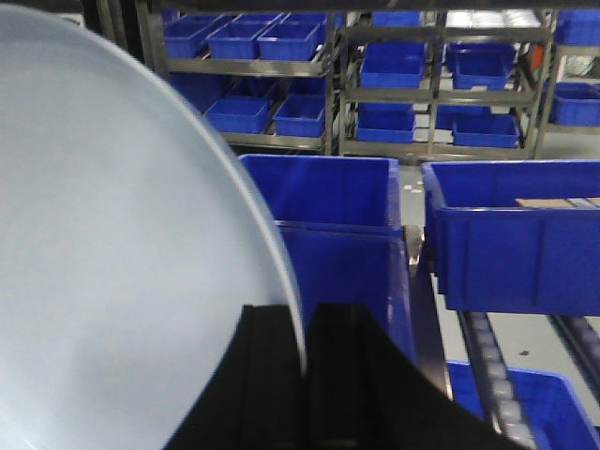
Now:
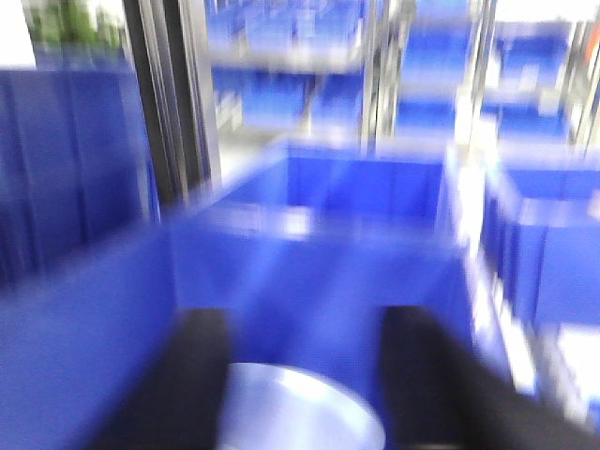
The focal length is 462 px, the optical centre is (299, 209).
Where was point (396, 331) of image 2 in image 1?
on the gripper
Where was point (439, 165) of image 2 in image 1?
[385, 168]
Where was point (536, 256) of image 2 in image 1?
[463, 244]
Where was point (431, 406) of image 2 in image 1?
on the gripper
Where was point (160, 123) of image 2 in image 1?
hidden
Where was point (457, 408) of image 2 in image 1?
on the gripper
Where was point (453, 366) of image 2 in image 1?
on the gripper
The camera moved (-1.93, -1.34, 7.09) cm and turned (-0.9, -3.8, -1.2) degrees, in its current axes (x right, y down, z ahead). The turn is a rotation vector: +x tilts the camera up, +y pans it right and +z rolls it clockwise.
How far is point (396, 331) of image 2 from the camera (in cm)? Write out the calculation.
Same point in image 1: it moves with the camera, so can't triangulate
Depth by eye ≈ 11.0 cm
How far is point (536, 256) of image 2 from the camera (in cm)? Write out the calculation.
Same point in image 1: (463, 244)
Lens distortion: small
With the camera's turn undone = (463, 244) rotated by (0.9, 3.8, 1.2) degrees = (497, 241)
Parallax in x = 497 - 536 = -39 px
Pixels from centre = 497 - 299 = 198 px
Depth = (focal length · move right - pixels from centre · move ahead) / parallax = (462 · (-1.93) - 198 · 7.09) / (-39) = (-891.66 - 1403.82) / (-39) = -2295.48 / (-39) = 58.9 cm
